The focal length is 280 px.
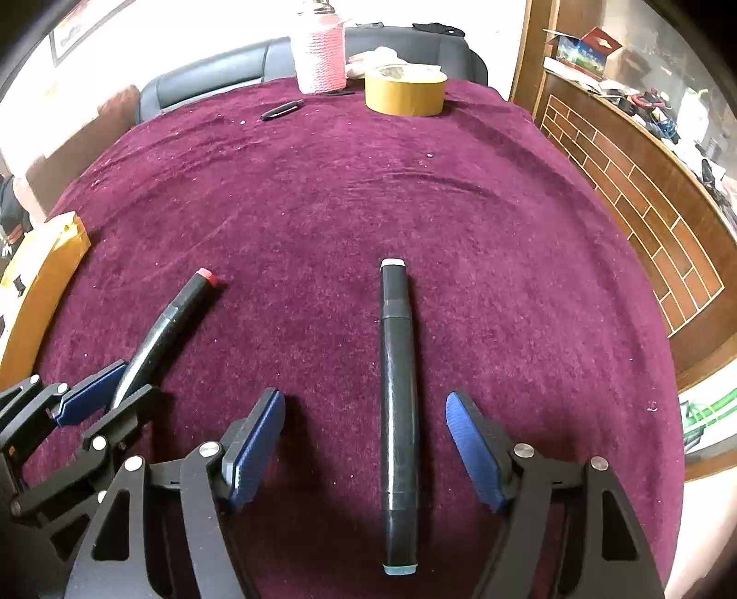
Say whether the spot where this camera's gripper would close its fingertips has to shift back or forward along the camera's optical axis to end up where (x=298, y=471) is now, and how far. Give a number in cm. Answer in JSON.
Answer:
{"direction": "back", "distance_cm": 2.2}

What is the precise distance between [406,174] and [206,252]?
0.165 meters

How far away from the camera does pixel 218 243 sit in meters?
0.175

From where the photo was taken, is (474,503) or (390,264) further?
(390,264)

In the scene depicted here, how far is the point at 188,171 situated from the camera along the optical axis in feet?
0.774

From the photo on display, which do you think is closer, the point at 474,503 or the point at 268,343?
the point at 474,503

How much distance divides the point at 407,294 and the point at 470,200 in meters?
0.109

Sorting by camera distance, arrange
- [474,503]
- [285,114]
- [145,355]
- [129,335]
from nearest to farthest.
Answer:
[474,503]
[145,355]
[129,335]
[285,114]

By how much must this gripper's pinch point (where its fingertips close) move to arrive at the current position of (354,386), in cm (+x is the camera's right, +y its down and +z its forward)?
(-0.6, -0.5, -0.2)

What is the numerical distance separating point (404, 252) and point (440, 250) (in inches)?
0.89

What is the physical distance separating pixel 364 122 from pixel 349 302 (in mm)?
250

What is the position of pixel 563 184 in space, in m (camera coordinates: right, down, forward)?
(0.192, -0.129, 0.201)

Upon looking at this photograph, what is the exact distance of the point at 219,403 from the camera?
12.2cm

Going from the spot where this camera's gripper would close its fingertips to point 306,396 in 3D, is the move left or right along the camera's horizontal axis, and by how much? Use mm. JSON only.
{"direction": "left", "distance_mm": 28}

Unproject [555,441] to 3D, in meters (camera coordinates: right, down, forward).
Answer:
(0.095, 0.061, 0.108)

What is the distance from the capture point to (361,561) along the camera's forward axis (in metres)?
0.087

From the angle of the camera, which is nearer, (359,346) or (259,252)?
(359,346)

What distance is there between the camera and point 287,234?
176mm

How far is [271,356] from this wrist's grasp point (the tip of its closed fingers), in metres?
0.050

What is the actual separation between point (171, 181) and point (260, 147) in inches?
4.21

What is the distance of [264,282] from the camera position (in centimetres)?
15.7

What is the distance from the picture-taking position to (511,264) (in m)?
0.162

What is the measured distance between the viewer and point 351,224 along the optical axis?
17.9 centimetres

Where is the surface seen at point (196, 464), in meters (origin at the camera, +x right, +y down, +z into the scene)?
(-0.048, 0.041, 0.062)

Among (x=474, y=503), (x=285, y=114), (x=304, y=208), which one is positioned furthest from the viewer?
(x=285, y=114)

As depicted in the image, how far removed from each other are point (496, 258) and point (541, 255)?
40mm

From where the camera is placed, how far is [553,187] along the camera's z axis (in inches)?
8.04
